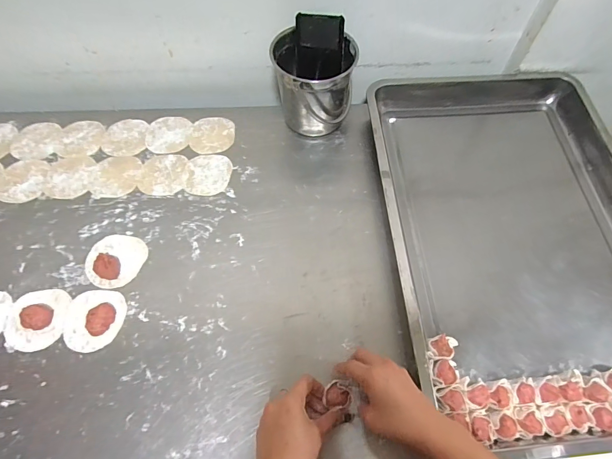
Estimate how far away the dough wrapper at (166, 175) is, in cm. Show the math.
Opposite edges: (139, 176), (187, 176)
True size ≈ 7.9 cm
Size in pixels = 187 - 139 = 48 px
Focal length ≈ 370 px
Depth = focal length × true size / size in pixels = 370 × 7.9 / 48 = 60.9 cm
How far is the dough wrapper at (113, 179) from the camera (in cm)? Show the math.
Opposite edges: (92, 176), (140, 176)
True size ≈ 7.8 cm
Size in pixels = 140 - 92 = 48 px
Depth = focal length × true size / size in pixels = 370 × 7.8 / 48 = 60.1 cm
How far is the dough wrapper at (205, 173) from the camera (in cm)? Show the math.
Opposite edges: (187, 174), (231, 174)
True size ≈ 7.4 cm
Size in pixels = 231 - 187 = 44 px
Depth = focal length × true size / size in pixels = 370 × 7.4 / 44 = 62.2 cm
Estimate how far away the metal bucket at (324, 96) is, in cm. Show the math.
Opposite edges: (293, 26), (293, 131)
True size ≈ 17.9 cm
Size in pixels = 131 - 26 = 105 px
Depth = focal length × true size / size in pixels = 370 × 17.9 / 105 = 63.1 cm
